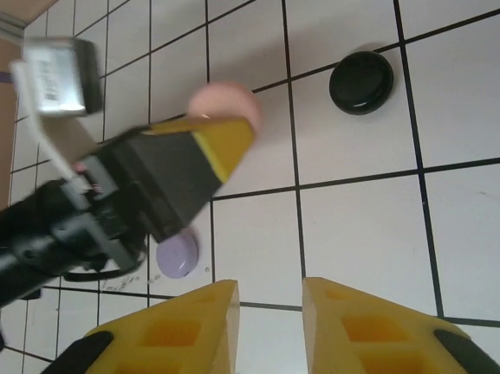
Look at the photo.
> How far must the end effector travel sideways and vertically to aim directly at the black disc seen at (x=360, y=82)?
7.0 centimeters to the right / 1.7 centimeters up
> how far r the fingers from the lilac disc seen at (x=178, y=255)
Around 27.2 centimeters
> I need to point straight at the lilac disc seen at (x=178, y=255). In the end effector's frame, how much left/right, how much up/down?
8.9 centimeters to the left / 15.9 centimeters down
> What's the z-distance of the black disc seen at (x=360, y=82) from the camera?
Around 25.6 centimeters
